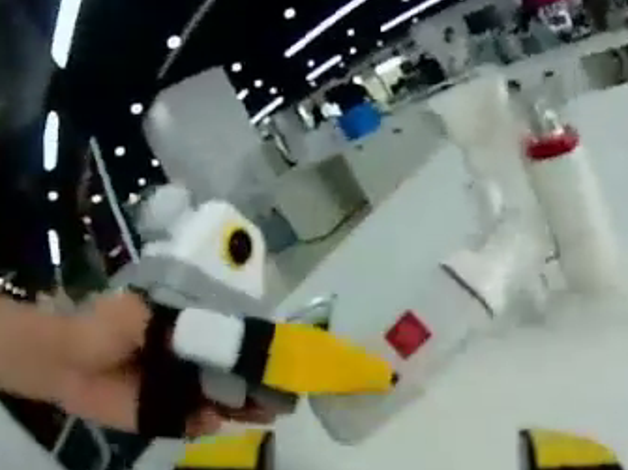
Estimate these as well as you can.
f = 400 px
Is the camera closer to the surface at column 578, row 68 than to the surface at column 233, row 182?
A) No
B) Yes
B) Yes
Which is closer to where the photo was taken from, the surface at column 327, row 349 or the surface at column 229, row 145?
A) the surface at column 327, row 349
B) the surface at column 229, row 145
A) the surface at column 327, row 349
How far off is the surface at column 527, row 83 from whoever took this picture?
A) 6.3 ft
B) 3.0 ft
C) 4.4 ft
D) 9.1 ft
A) 6.3 ft
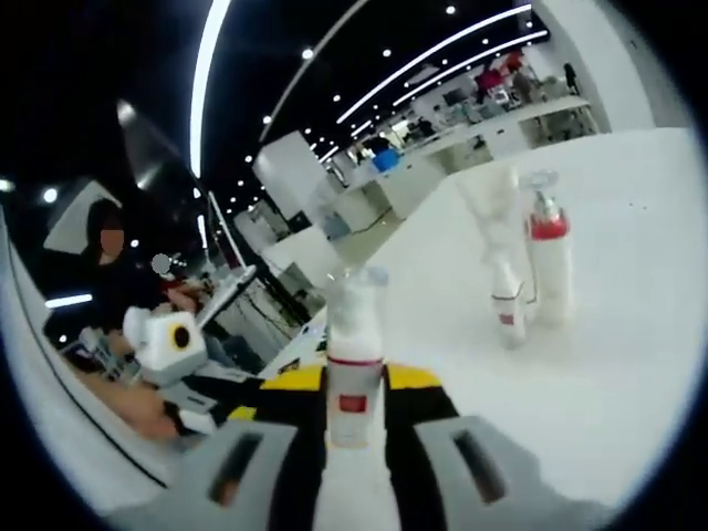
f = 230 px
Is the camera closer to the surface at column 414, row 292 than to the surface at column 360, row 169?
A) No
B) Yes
B) Yes
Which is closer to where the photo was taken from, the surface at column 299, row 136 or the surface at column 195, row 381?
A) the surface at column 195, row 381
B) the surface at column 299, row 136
A) the surface at column 195, row 381
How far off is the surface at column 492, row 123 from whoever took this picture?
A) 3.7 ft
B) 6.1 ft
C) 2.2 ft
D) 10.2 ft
B) 6.1 ft
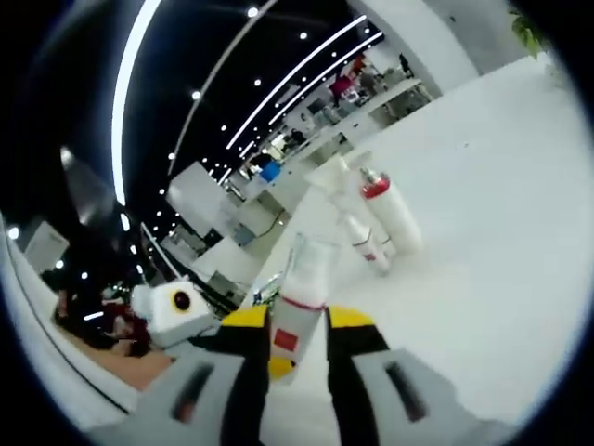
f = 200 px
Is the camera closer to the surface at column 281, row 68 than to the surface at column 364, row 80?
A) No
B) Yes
A) No
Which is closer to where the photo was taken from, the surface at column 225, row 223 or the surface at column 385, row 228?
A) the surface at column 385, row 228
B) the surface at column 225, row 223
A) the surface at column 385, row 228
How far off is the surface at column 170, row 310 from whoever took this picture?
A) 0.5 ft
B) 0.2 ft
A) 0.5 ft
